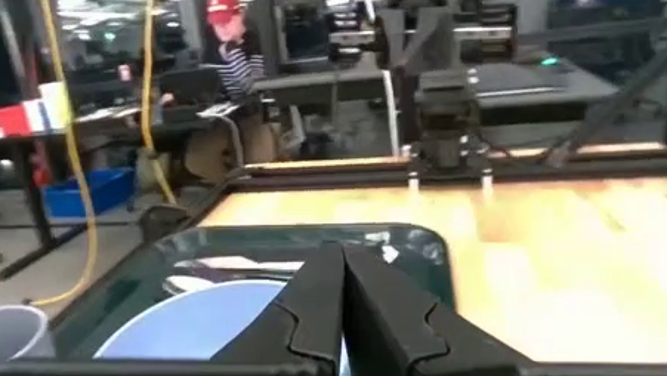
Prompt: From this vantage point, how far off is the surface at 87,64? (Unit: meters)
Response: ~3.60m

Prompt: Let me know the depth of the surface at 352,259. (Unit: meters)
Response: ~0.09m

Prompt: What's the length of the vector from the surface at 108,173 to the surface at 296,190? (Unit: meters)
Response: ~3.06m

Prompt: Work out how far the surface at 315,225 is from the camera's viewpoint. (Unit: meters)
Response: ~0.59m

